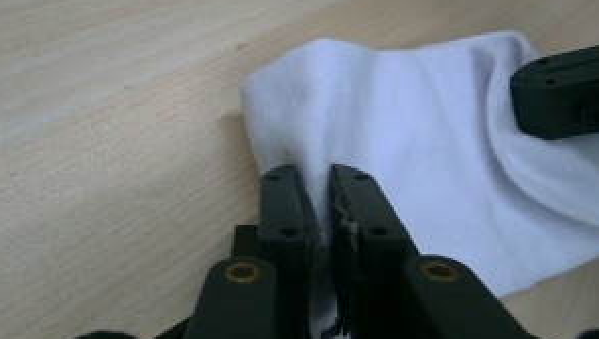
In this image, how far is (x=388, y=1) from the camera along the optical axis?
0.578ft

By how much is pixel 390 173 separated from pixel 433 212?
0.71 inches

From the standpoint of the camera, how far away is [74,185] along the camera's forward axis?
10.3 centimetres

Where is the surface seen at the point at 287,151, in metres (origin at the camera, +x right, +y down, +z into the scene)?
(-0.003, -0.004, 0.101)

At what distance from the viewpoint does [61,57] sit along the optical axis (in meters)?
0.11

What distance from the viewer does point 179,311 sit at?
0.348ft

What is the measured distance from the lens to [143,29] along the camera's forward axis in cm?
12.2

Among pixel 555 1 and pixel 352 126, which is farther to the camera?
pixel 555 1

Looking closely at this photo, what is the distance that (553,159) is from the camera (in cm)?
15.2

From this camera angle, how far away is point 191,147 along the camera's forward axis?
0.12 metres

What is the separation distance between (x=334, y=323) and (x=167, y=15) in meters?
0.10

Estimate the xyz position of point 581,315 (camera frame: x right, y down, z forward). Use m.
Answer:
(0.110, 0.057, 0.177)

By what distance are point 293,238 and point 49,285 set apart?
0.192ft

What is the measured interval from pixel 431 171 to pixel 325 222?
45mm

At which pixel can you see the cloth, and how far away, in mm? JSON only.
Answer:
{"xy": [447, 149], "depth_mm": 135}

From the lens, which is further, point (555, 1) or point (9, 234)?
point (555, 1)

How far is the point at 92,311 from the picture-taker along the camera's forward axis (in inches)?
3.82

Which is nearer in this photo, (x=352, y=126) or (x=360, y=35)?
(x=352, y=126)
